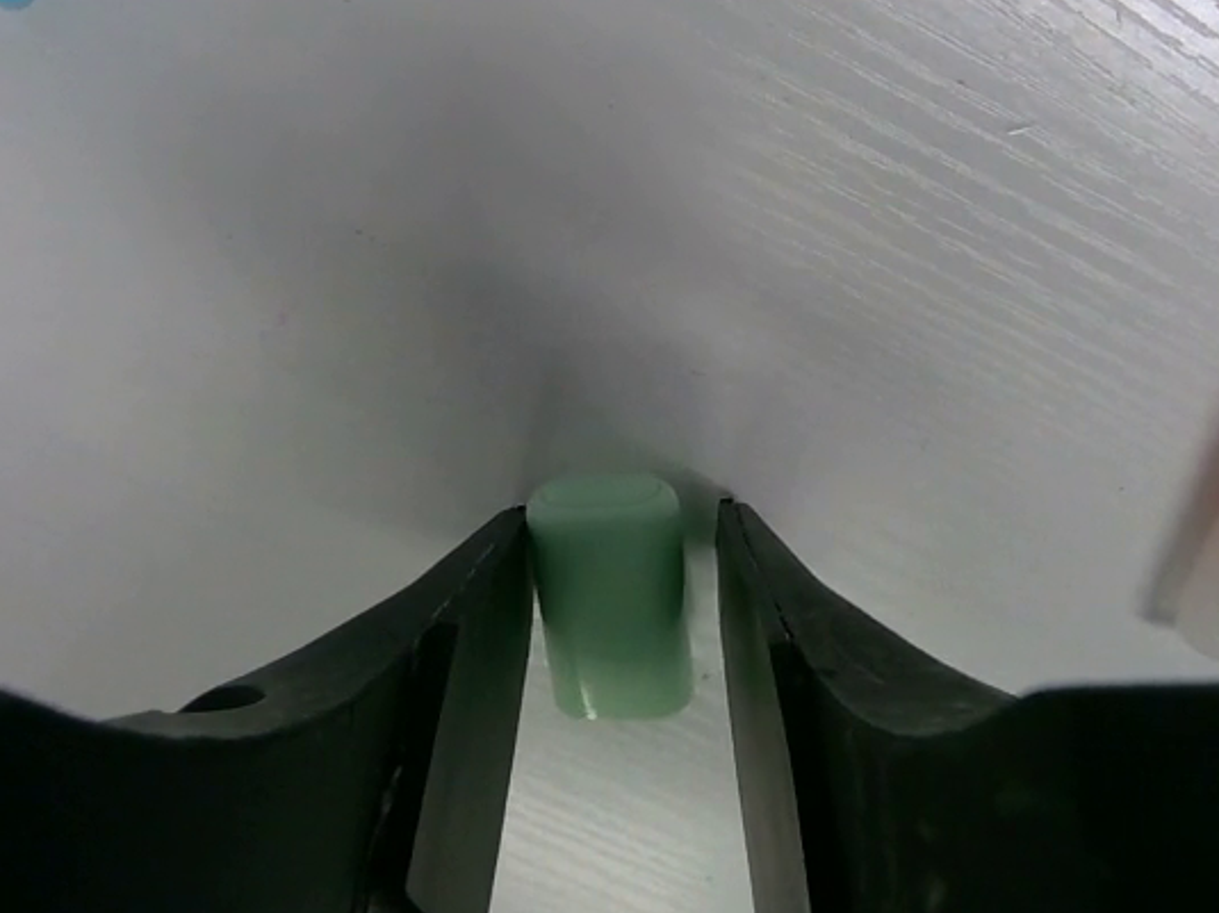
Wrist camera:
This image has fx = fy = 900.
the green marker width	2.2 cm
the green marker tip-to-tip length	3.8 cm
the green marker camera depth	13.2 cm
